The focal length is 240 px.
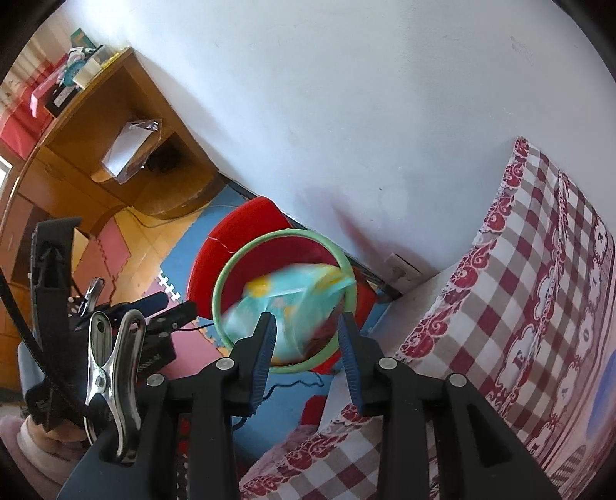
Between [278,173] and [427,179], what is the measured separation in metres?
0.386

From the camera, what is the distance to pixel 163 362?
0.395 feet

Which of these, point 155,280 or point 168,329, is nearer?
point 168,329

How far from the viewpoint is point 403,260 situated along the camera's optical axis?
1.608 feet

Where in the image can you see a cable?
(285, 385)

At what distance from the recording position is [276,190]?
2.215 feet

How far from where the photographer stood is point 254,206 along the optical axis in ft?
1.478

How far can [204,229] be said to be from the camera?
1019 millimetres

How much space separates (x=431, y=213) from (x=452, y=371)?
266 millimetres

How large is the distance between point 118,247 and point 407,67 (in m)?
1.580

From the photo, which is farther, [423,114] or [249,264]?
[249,264]

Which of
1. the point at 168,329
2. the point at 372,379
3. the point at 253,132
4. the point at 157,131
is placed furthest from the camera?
the point at 157,131

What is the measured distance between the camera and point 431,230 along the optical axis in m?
0.328

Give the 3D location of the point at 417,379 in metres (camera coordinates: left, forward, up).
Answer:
(-0.037, 0.068, -0.042)

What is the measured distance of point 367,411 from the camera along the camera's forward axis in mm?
62

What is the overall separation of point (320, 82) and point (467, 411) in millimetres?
297

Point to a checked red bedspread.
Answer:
(520, 289)

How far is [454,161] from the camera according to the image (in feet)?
0.633

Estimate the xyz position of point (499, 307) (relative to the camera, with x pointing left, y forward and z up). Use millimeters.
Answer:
(-88, 82, -23)
